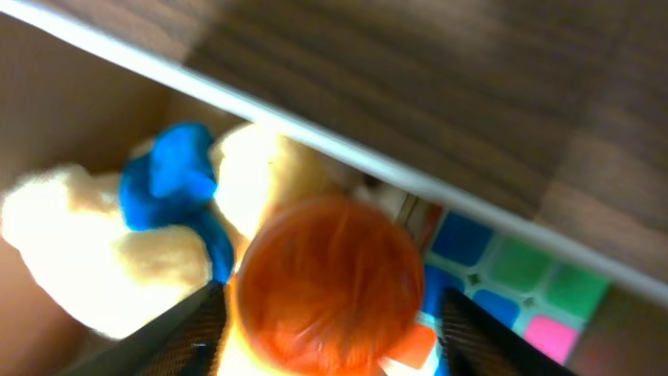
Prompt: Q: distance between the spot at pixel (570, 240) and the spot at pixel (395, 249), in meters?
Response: 0.118 meters

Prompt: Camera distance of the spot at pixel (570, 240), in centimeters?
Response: 15.9 centimeters

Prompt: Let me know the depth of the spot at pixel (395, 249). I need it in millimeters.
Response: 91 millimeters

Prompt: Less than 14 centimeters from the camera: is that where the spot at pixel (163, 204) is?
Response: yes

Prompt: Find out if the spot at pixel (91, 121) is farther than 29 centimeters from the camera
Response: no

